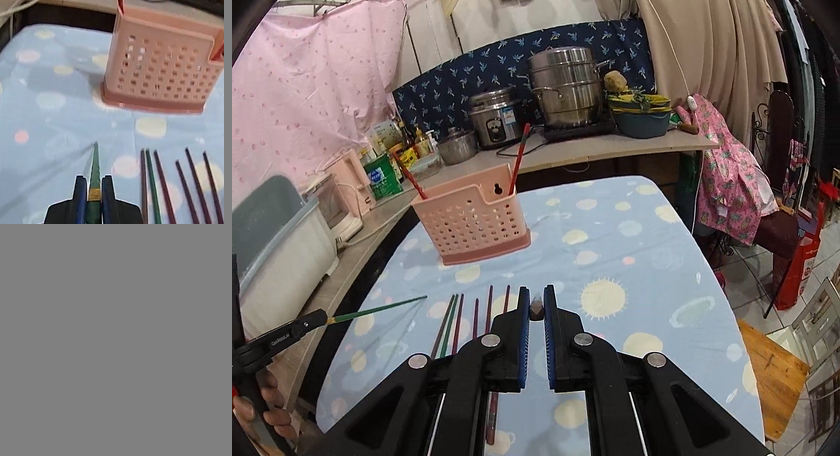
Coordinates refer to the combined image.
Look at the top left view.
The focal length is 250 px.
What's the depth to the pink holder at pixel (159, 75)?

Roughly 36.7 cm from the viewpoint.

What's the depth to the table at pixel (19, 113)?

Roughly 34.7 cm from the viewpoint.

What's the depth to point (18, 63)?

Roughly 43.2 cm from the viewpoint.

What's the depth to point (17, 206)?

Roughly 24.9 cm from the viewpoint.

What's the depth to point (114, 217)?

Roughly 8.5 cm from the viewpoint.

